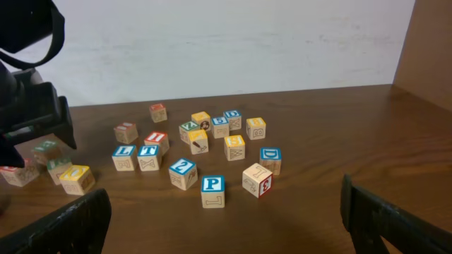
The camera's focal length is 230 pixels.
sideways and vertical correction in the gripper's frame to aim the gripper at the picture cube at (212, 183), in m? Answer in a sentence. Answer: To line the gripper up with the picture cube at (212, 183) in its own frame, it should move 0.015 metres left and 0.122 metres down.
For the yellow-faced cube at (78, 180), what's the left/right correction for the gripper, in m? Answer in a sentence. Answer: The TCP must translate sideways to align with the yellow-faced cube at (78, 180), by 0.202 metres left.
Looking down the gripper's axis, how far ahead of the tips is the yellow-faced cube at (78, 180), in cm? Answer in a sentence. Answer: Only counting the approach direction, the yellow-faced cube at (78, 180) is forward of the fingertip plane by 18.0 centimetres.
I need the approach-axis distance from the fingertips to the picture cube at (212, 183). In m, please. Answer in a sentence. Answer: In the gripper's forward direction, the gap from the tips to the picture cube at (212, 183) measures 0.169 metres.
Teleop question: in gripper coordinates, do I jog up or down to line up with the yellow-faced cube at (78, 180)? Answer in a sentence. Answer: For pointing at the yellow-faced cube at (78, 180), the required vertical shift in gripper coordinates is down.
